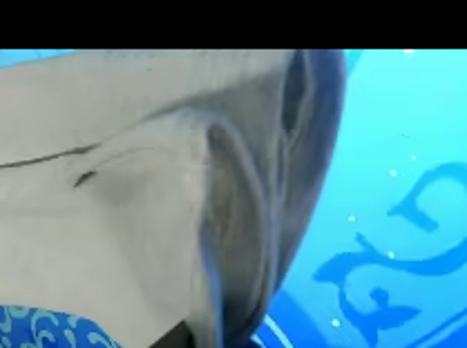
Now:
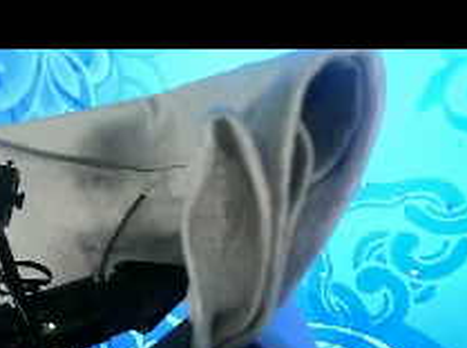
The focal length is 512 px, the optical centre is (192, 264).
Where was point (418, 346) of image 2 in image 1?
out of view
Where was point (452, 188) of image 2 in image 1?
out of view
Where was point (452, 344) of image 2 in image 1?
out of view
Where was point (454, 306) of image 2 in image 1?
out of view
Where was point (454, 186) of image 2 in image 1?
out of view
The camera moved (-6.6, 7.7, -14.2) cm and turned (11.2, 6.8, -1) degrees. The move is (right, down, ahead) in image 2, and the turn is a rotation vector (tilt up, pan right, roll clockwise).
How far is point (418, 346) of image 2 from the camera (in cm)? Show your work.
Same point in image 1: out of view, so can't triangulate
Estimated depth: about 43.3 cm
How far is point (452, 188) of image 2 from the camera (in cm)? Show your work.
Same point in image 1: out of view, so can't triangulate
Estimated depth: about 38.8 cm
